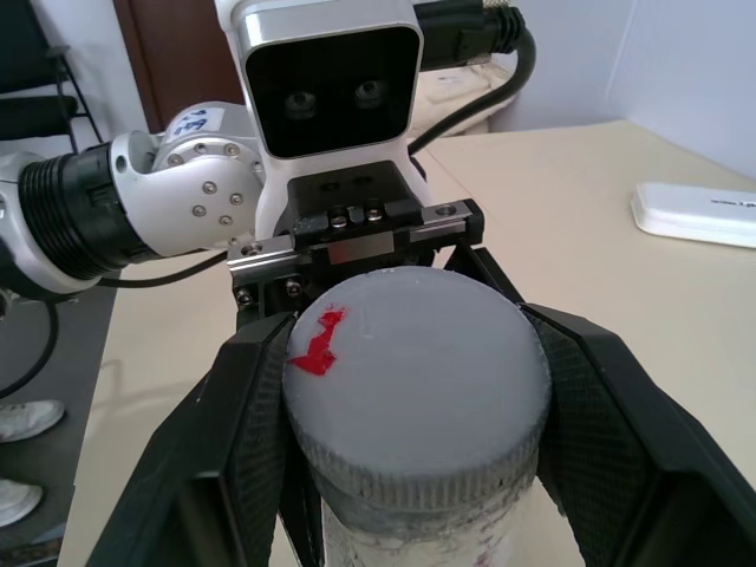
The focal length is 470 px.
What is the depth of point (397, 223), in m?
0.132
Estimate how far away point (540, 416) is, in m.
0.075
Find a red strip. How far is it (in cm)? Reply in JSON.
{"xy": [319, 359], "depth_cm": 8.2}
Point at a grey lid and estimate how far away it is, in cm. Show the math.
Pixel: (423, 418)
Edges: (286, 368), (546, 408)
Apparent size = sqrt((546 - 286)^2 + (408 - 368)^2) = 263 px
Physical size ≈ 4.3 cm
Depth = focal length * physical size / apparent size = 470 * 4.3 / 263 = 7.7 cm
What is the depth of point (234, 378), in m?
0.069
